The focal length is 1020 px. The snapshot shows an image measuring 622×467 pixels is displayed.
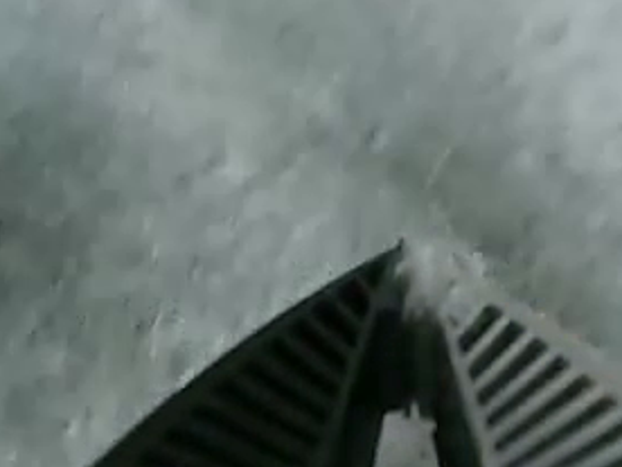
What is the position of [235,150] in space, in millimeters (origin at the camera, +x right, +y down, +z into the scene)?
(-19, -21, 261)

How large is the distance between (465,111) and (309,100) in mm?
46

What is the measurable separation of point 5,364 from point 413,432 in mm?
89

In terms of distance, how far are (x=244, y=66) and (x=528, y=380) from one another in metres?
0.18

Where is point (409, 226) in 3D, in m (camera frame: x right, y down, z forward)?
(0.025, -0.002, 0.264)

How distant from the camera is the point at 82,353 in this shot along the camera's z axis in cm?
23.1

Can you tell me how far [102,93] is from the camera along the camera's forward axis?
258mm

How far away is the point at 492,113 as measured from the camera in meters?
0.29

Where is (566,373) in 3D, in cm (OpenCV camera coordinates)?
(2.6, 1.5, 10.5)

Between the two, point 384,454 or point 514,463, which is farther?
point 384,454

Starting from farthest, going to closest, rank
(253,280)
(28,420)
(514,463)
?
(253,280) > (28,420) > (514,463)

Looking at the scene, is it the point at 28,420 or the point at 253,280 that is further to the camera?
the point at 253,280

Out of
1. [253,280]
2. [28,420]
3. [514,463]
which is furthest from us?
[253,280]

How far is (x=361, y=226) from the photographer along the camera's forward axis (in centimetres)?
26.0

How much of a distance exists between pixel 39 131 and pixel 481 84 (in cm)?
12.0

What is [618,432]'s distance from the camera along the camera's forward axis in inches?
3.77

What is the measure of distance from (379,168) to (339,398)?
0.17 metres

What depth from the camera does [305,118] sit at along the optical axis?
27.0 cm

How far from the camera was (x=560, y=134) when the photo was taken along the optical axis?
0.953 ft

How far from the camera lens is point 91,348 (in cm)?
23.2

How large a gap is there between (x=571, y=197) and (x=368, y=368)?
0.18 m

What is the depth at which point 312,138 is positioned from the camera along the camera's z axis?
26.8cm
